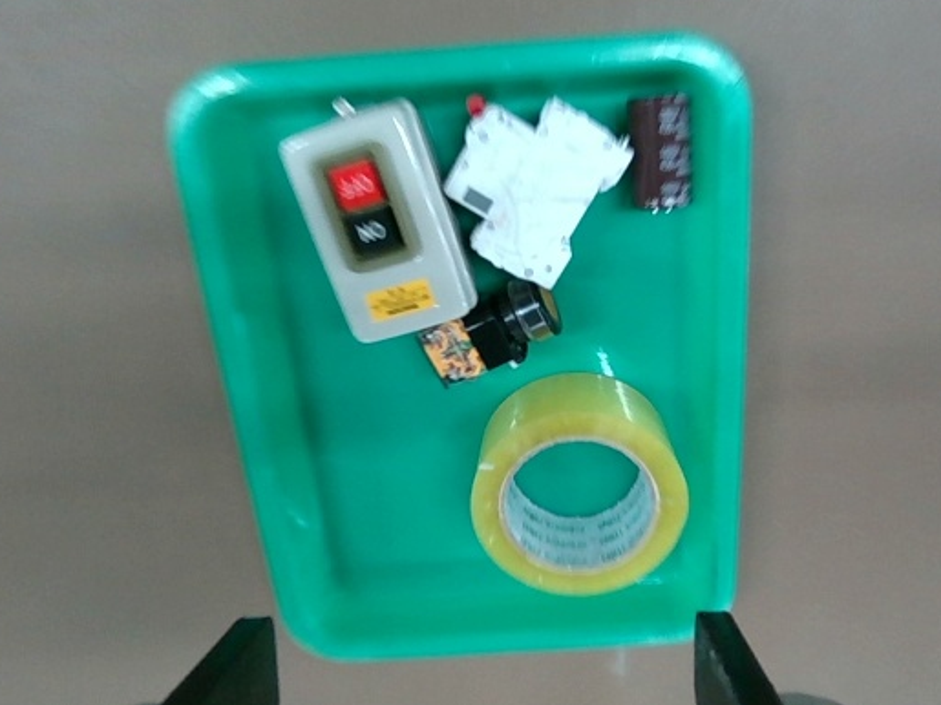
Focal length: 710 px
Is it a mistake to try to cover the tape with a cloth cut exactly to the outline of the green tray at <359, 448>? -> no
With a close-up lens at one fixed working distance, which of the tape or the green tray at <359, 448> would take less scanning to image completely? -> the tape
